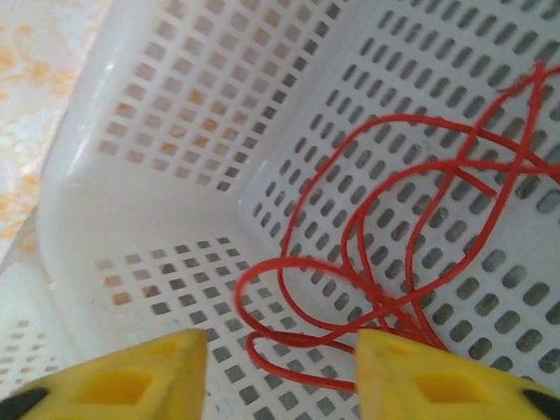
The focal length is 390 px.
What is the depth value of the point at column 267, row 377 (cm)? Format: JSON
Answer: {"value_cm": 16.8}
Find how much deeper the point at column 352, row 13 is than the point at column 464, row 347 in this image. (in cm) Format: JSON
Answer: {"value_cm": 3.7}
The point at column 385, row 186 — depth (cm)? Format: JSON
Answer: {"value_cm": 18.8}
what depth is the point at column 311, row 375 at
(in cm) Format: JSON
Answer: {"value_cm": 17.7}
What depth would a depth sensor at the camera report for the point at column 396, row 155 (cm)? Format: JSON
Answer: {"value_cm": 18.8}
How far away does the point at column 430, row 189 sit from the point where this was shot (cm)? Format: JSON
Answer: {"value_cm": 17.8}
